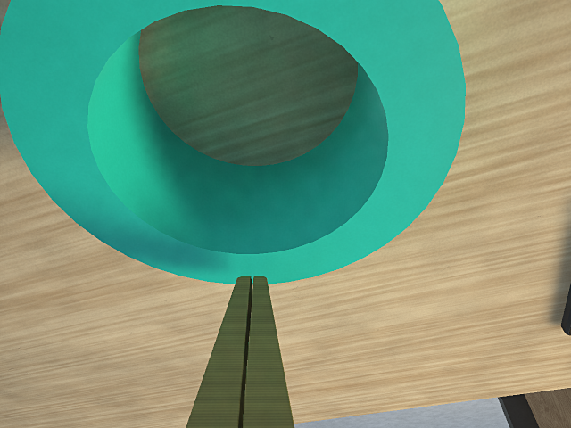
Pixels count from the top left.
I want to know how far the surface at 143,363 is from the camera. ~0.297 m
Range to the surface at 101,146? ~0.099 m
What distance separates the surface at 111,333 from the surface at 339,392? ~0.215 m
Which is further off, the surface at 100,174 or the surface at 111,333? the surface at 111,333
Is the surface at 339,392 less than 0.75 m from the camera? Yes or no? yes
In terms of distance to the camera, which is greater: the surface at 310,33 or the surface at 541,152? the surface at 541,152
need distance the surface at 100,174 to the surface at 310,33 ~0.078 m
